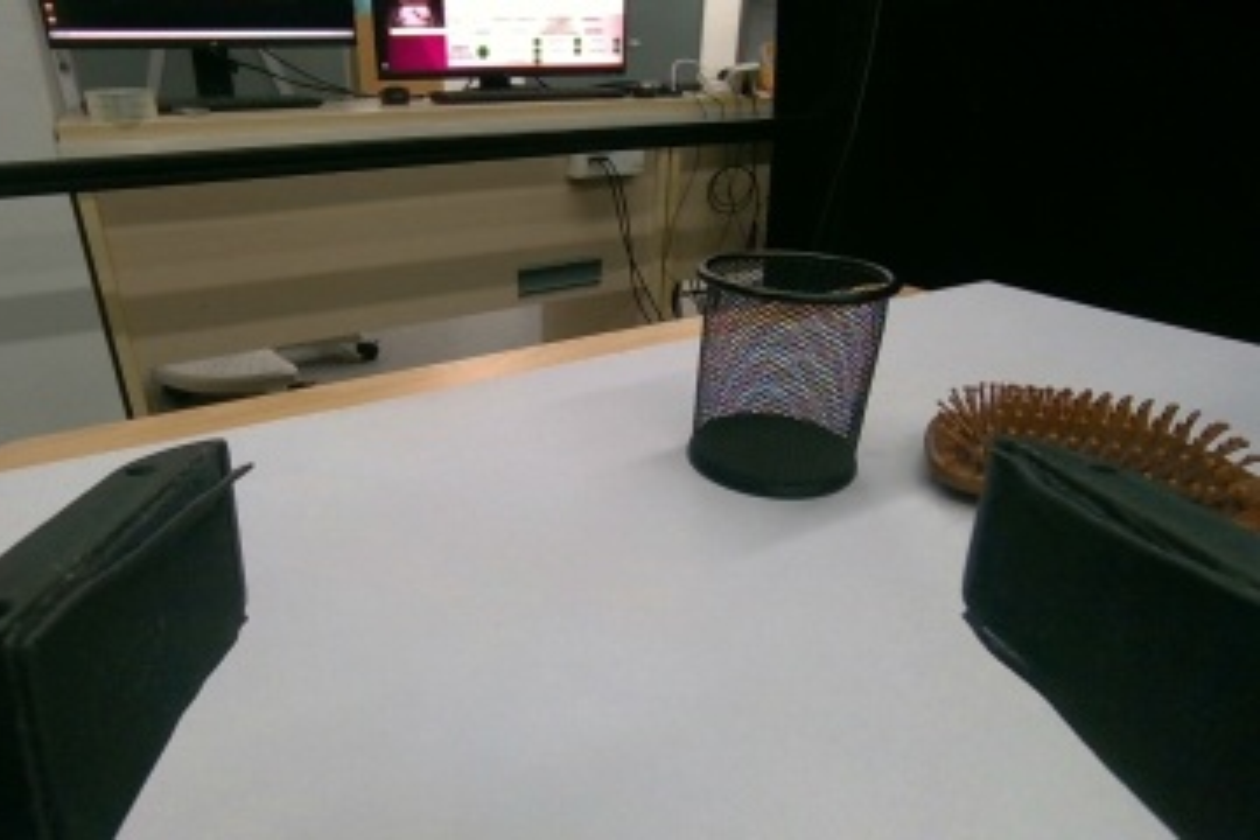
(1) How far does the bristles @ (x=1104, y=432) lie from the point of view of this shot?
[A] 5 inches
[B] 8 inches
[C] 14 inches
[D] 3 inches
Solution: C
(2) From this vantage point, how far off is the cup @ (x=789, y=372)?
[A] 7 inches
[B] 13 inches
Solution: B
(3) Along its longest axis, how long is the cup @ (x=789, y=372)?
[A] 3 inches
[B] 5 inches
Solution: B
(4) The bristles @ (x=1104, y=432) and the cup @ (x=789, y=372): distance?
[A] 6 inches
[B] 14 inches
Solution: A
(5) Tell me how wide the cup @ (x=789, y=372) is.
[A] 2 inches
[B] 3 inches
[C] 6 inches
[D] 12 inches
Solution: B
